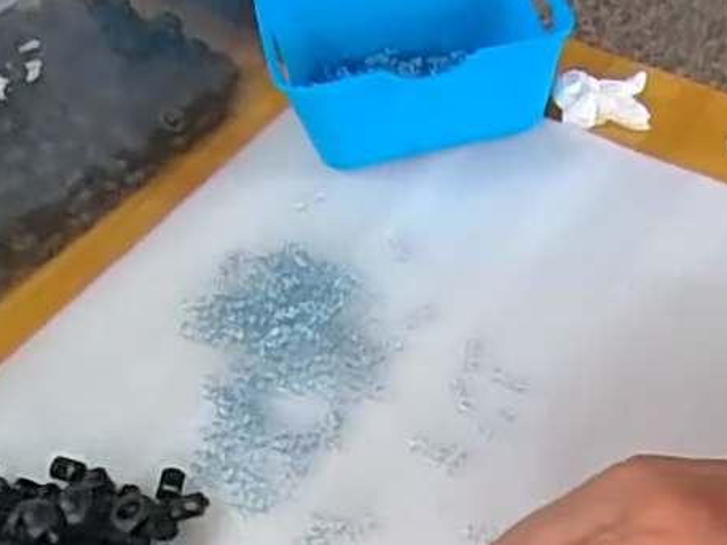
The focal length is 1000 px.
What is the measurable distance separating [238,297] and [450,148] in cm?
14.1

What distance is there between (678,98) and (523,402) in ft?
0.748

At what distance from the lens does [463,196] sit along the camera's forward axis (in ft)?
1.695

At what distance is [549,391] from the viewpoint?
1.417 feet

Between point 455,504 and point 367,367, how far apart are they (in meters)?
0.082

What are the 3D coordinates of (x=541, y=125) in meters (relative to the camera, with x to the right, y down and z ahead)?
(0.096, -0.080, 0.538)

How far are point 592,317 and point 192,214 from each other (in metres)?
0.213

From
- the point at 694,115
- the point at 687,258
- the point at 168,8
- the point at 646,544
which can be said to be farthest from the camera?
the point at 168,8

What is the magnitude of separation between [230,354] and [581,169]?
0.204m

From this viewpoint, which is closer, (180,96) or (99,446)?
(99,446)

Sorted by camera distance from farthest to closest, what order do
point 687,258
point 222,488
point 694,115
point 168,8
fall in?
point 168,8 > point 694,115 > point 687,258 > point 222,488

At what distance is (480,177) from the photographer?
52.4cm

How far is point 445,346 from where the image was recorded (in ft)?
1.490

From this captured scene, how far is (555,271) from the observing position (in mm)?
480

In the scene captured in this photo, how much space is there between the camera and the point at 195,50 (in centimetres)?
60.8

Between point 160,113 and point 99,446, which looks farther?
point 160,113

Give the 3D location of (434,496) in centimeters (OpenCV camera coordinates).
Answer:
(2.9, 9.1, 40.3)

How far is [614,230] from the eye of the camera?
494 millimetres

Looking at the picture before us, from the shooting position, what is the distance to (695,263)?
0.477m

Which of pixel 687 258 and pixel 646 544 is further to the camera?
pixel 687 258

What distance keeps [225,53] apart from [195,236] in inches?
6.08

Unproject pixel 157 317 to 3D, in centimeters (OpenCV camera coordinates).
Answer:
(-9.6, 2.2, 48.8)

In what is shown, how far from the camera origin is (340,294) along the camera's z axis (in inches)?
18.83
